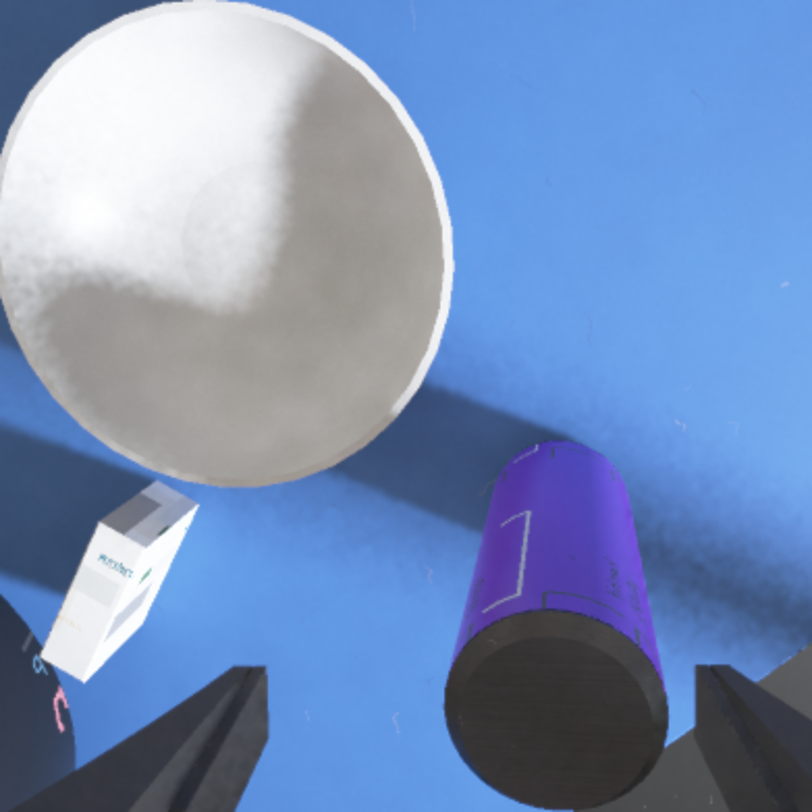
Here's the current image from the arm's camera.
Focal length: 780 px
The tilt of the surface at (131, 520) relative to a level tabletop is 90 deg.
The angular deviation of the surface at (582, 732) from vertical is 90 deg.
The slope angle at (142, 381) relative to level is 51 deg.
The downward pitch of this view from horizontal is 70 deg.
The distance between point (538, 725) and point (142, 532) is 18.2 centimetres.
